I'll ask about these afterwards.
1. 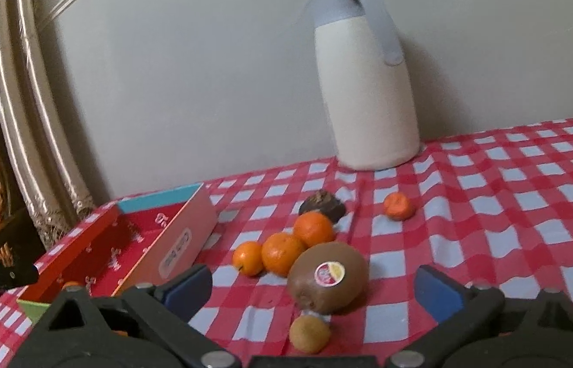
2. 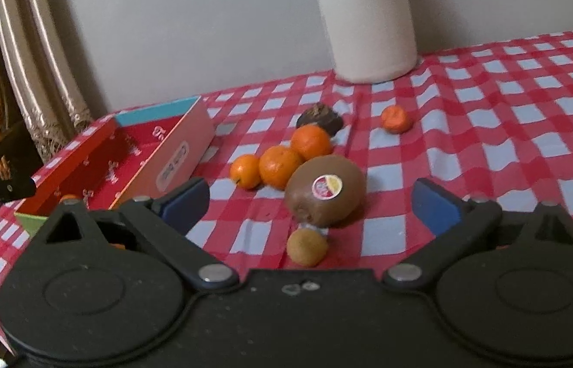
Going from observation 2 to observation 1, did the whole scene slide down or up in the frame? down
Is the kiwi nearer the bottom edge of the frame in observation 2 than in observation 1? no
